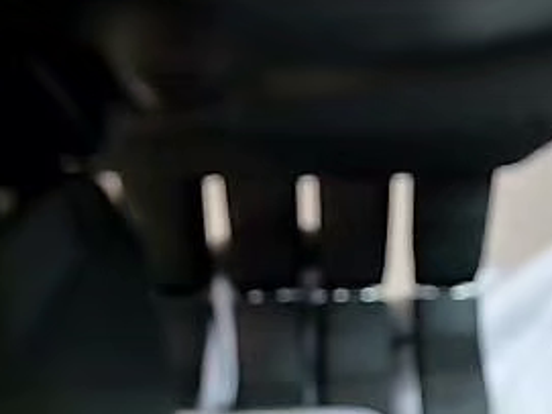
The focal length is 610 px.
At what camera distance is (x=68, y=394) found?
0.192 feet

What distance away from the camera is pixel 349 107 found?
0.216 feet

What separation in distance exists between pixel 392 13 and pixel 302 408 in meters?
0.066

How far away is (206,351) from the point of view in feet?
0.343

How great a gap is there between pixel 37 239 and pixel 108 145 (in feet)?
0.077

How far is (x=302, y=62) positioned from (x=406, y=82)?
1.0cm

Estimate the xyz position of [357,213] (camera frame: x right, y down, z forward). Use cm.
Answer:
(1.3, 0.1, 9.9)

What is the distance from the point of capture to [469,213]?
9.7 centimetres

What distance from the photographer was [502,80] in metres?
0.061

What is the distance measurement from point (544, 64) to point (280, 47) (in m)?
0.025

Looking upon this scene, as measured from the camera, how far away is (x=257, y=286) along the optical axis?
0.349 ft

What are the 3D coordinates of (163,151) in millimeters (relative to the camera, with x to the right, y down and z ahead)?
(-14, -7, 85)

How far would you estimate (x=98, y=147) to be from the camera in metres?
0.076

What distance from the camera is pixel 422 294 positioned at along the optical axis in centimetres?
10.5

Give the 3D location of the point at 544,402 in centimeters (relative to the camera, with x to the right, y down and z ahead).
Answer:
(6.7, 4.8, 14.2)

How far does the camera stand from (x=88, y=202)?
0.214ft
